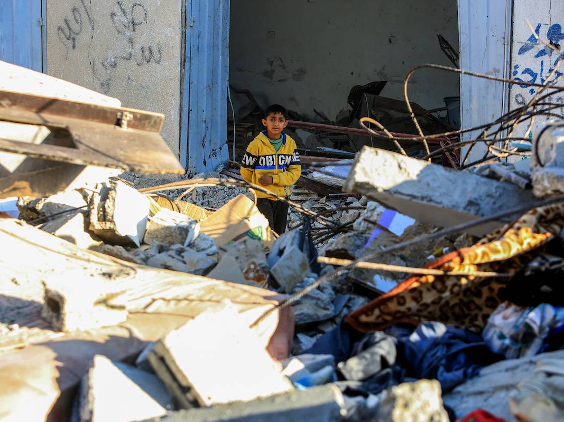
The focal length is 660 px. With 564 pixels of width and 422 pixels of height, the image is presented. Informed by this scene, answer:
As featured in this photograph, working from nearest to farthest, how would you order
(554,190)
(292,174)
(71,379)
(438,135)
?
(71,379) < (554,190) < (438,135) < (292,174)

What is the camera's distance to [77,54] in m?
8.97

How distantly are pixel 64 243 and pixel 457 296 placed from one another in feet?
7.17

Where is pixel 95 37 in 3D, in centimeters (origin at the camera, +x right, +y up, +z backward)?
(-251, 233, -885)

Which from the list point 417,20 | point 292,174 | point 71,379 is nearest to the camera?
point 71,379

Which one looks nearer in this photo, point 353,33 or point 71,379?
point 71,379

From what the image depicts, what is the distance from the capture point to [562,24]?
22.5 feet

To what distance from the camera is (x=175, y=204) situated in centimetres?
536

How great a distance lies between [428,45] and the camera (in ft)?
42.2

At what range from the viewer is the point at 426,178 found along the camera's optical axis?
3136mm

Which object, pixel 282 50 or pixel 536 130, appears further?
pixel 282 50

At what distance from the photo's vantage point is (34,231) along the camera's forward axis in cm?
373

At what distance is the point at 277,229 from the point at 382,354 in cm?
344

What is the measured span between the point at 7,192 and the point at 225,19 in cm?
621

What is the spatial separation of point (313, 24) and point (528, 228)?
11188mm

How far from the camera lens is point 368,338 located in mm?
2719

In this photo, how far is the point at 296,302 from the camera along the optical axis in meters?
3.27

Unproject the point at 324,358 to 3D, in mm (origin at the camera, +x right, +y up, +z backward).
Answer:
(172, -596, -2647)

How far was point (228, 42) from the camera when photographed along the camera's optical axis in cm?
890

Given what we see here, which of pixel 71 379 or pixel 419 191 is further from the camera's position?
pixel 419 191

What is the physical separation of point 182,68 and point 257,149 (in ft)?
10.4

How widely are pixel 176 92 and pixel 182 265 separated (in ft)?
16.6

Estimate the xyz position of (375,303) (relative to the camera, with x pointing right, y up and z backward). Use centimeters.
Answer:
(41, -41, -291)
